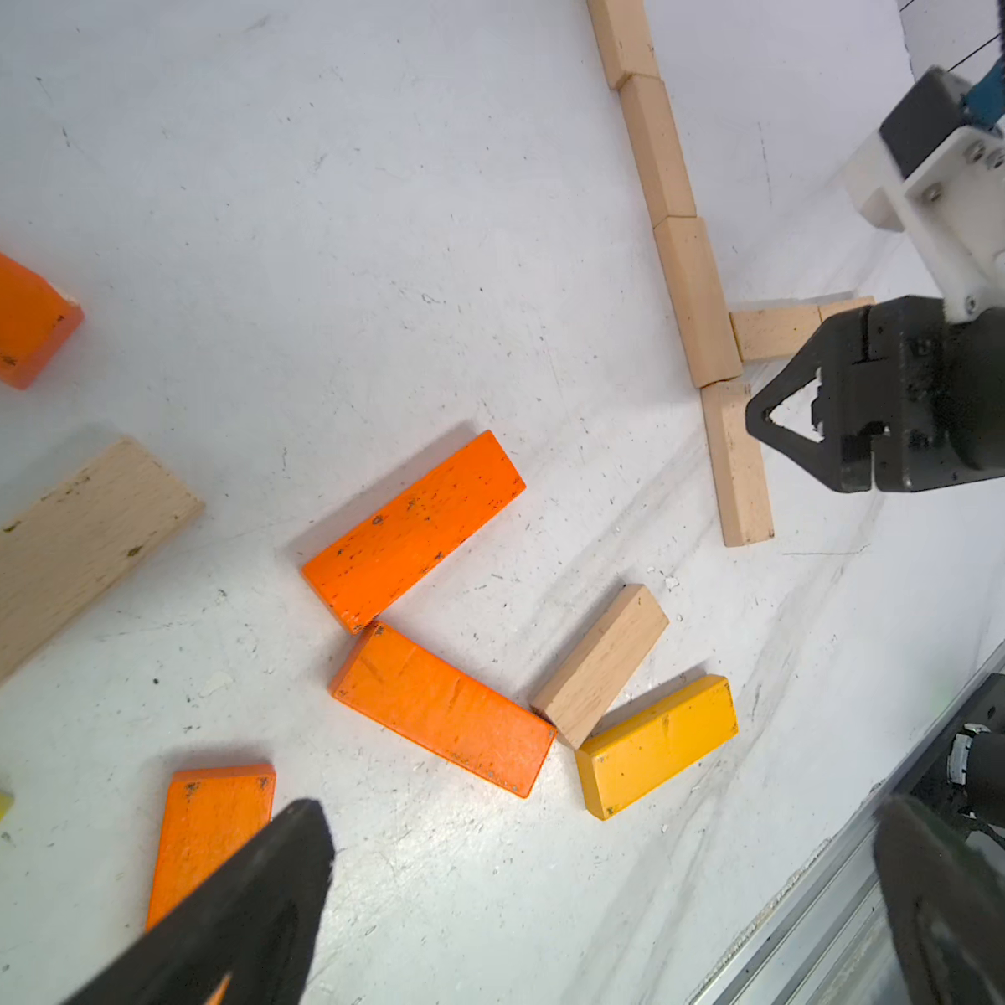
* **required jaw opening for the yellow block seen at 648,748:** 3.5 cm
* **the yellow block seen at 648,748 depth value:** 26.6 cm
